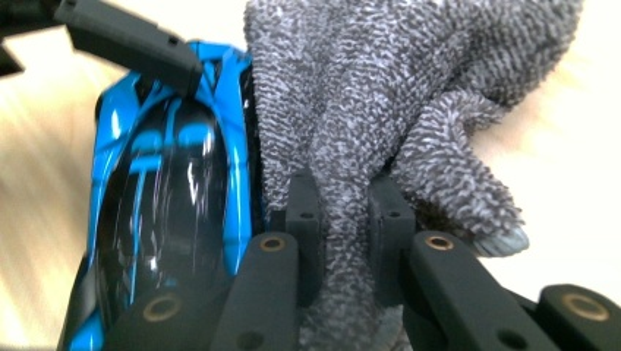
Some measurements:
Input: camera to the spot at column 538, row 73 distance pls
a. 4.9 centimeters
b. 8.3 centimeters
Output: b. 8.3 centimeters
Input: Which is closest to the camera between the spot at column 252, row 54 and the grey knitted cloth seen at column 381, row 88?
a. the grey knitted cloth seen at column 381, row 88
b. the spot at column 252, row 54
Output: a. the grey knitted cloth seen at column 381, row 88
Input: From where this photo was taken, how far away is the spot at column 245, row 242?
a. 10.0 centimeters
b. 18.2 centimeters
c. 33.1 centimeters
Output: a. 10.0 centimeters
Input: What's the z-distance of the spot at column 500, row 217 from the camera?
a. 14.8 centimeters
b. 9.8 centimeters
c. 6.5 centimeters
Output: c. 6.5 centimeters
